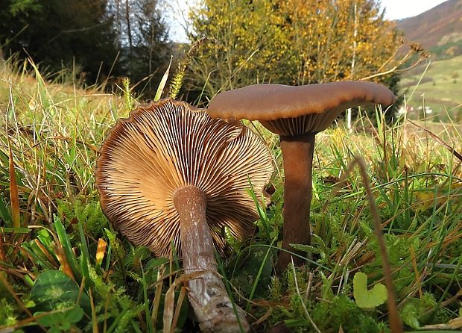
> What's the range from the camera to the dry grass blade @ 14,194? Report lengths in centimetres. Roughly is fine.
Approximately 19 cm
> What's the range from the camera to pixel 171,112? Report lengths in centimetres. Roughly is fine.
Approximately 21 cm
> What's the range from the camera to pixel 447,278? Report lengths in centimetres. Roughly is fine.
Approximately 18 cm
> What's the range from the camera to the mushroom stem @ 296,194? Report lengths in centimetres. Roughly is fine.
Approximately 19 cm
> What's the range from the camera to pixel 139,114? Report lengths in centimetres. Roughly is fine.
Approximately 20 cm
